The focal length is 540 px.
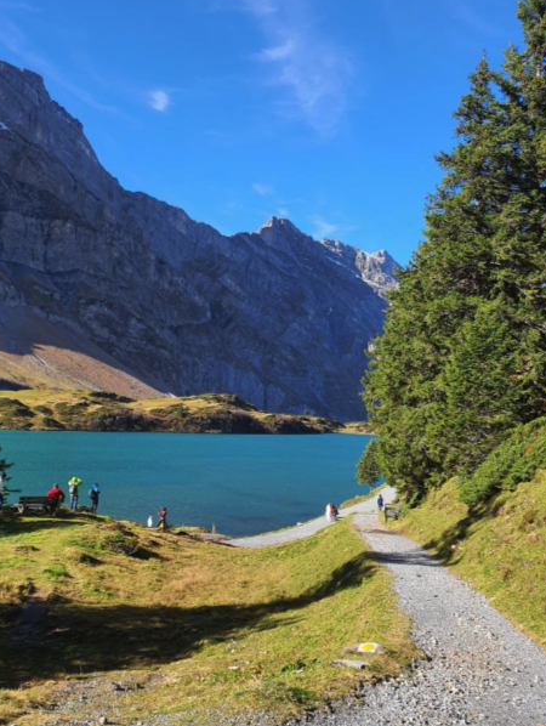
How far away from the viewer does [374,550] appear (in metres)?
28.0

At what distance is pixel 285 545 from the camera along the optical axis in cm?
3963

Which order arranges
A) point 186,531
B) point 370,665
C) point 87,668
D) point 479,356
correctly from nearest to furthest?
point 370,665, point 87,668, point 479,356, point 186,531

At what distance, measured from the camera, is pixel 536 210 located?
28695mm

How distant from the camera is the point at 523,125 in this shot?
30.3 meters

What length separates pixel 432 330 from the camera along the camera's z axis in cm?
3442

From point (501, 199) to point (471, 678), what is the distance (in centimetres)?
2762

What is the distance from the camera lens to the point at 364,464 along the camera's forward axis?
6254 centimetres

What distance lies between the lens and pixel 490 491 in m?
25.2

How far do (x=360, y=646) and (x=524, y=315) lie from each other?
64.2 feet

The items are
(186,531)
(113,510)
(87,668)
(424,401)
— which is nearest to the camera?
(87,668)

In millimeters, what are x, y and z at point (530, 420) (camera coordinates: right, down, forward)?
(12563, 2755, 26221)

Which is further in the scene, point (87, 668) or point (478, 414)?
point (478, 414)

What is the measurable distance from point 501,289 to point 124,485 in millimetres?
64387

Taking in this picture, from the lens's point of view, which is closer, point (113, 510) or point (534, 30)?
point (534, 30)

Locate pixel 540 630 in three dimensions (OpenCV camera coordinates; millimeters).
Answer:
(6707, 6658, 13874)

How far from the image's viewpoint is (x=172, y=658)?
60.2ft

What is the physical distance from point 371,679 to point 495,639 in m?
4.63

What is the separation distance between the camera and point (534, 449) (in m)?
23.2

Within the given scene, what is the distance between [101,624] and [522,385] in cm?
2146

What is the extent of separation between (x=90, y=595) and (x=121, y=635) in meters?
4.43

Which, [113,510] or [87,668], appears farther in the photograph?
[113,510]

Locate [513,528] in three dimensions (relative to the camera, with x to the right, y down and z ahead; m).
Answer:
(9.11, 6.20, 20.65)
